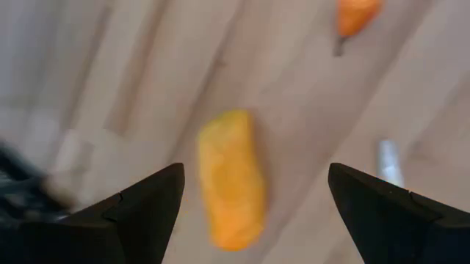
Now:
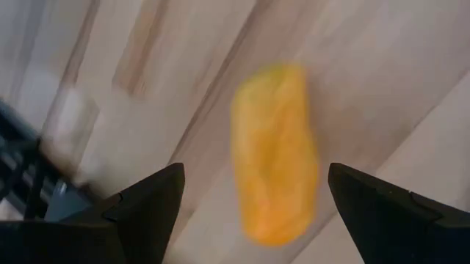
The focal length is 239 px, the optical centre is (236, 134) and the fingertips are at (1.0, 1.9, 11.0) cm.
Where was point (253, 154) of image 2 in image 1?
[212, 182]
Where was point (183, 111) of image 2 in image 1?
[162, 148]
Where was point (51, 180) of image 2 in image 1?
[54, 212]
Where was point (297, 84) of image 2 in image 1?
[243, 127]
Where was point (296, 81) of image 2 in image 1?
[242, 124]
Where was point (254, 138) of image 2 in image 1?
[212, 171]
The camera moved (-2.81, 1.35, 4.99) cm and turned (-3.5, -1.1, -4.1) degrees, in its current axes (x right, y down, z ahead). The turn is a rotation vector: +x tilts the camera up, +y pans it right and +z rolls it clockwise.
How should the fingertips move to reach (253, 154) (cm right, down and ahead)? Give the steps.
Match in image 1: (212, 182)
Lens distortion: small
Corrected for the turn = (212, 182) rotated by (3.5, 1.1, 4.1) degrees = (214, 165)
Parallax in x = 214 - 253 = -39 px
Pixels from centre = 214 - 236 = -22 px
Depth = (focal length * move right - pixels from centre * move ahead) / parallax = (239 * (-2.81) - (-22) * 4.99) / (-39) = (-671.59 - (-109.78)) / (-39) = -561.81 / (-39) = 14.4 cm
Right of the camera = (x - centre x) * depth / focal length = (253 - 236) * 14.4 / 239 = 1.0 cm
Down from the camera = (y - centre y) * depth / focal length = (154 - 134) * 14.4 / 239 = 1.2 cm
Offset = (right, down, depth) - fingertips = (1.0, 1.2, 14.4) - (1.0, 1.9, 11.0) = (0.0, -0.7, 3.4) cm
Would closing now pinch that exact spot? no
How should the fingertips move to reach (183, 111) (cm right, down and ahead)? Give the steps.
Match in image 1: (162, 148)
Lens distortion: small
Corrected for the turn = (162, 148) rotated by (3.5, 1.1, 4.1) degrees = (167, 128)
Parallax in y = 128 - 111 = 17 px
Pixels from centre = 128 - 134 = -6 px
Depth = (focal length * move down - pixels from centre * move ahead) / parallax = (239 * 1.35 - (-6) * 4.99) / 17 = (322.65 - (-29.94)) / 17 = 352.59 / 17 = 20.7 cm
Right of the camera = (x - centre x) * depth / focal length = (183 - 236) * 20.7 / 239 = -4.6 cm
Down from the camera = (y - centre y) * depth / focal length = (111 - 134) * 20.7 / 239 = -2.0 cm
Offset = (right, down, depth) - fingertips = (-4.6, -2.0, 20.7) - (1.0, 1.9, 11.0) = (-5.6, -3.9, 9.7) cm
Would closing now pinch that exact spot? no
